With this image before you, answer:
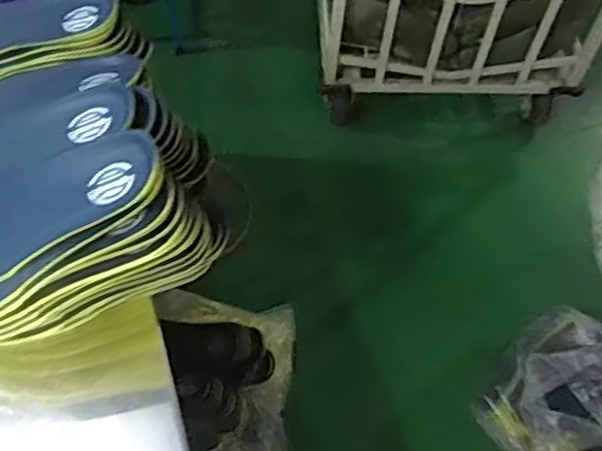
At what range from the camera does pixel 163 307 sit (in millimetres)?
1344

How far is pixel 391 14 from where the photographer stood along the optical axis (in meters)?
1.452

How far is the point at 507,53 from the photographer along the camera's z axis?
5.171ft

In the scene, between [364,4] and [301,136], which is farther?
[301,136]

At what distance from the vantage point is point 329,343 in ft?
4.618

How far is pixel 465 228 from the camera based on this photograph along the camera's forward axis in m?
1.756

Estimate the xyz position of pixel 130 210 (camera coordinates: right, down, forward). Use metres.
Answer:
(-0.141, -0.012, 0.533)

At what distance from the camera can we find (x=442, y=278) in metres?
1.572

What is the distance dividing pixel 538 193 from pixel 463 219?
20.0 cm

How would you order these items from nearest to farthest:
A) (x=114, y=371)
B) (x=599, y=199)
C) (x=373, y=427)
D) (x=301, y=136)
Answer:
(x=114, y=371) → (x=599, y=199) → (x=373, y=427) → (x=301, y=136)

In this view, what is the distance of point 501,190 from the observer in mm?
1777

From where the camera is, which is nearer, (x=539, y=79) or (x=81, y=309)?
(x=81, y=309)

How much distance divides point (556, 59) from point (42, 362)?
140.2cm

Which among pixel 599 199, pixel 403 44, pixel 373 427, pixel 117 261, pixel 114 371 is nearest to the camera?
pixel 117 261

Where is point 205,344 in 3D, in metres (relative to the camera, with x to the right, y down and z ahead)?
(-0.174, 0.211, 1.185)

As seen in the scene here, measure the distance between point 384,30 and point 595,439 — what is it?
90.5 cm

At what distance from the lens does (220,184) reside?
61.57 inches

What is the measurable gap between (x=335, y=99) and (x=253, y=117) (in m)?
0.234

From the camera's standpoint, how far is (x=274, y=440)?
4.108 feet

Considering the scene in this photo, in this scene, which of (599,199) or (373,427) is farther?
(373,427)

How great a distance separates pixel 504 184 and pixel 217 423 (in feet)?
3.276

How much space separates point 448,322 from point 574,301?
376 millimetres

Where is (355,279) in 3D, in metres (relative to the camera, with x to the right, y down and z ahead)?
(0.126, 0.128, 1.623)
